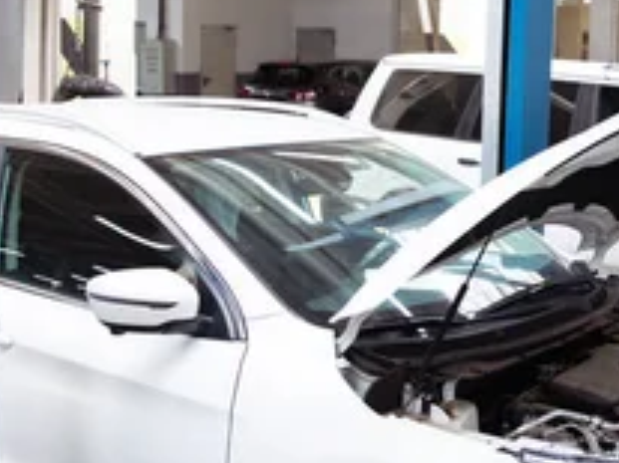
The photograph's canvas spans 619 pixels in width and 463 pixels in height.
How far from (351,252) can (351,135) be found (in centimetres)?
80

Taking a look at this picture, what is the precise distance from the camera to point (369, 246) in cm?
337

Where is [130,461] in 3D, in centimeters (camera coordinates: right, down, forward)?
(-42, 55, 317)

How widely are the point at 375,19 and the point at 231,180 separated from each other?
18.2m

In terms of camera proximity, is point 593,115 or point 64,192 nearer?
point 64,192

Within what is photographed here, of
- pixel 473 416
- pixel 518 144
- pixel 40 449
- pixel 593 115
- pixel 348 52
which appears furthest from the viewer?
pixel 348 52

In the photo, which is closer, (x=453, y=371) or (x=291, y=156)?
(x=453, y=371)

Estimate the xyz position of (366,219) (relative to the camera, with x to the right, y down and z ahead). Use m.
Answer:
(0.15, -0.03, 3.52)

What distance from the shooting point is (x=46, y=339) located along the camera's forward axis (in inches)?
133

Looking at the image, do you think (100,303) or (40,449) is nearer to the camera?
(100,303)

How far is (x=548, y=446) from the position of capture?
2559 mm

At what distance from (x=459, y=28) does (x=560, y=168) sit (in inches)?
356

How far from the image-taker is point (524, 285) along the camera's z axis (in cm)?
339

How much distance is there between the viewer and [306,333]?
9.54 feet

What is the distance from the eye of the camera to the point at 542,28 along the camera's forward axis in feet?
16.1

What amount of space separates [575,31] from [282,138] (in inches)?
657

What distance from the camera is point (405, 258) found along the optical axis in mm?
2672

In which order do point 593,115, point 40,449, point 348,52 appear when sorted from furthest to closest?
point 348,52
point 593,115
point 40,449

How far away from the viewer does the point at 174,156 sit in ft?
11.4

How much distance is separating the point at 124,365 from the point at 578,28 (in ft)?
57.2

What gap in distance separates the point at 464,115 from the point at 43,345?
14.2 ft

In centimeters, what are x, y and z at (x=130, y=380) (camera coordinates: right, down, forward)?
(-41, 35, 315)

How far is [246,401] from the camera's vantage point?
9.51 feet
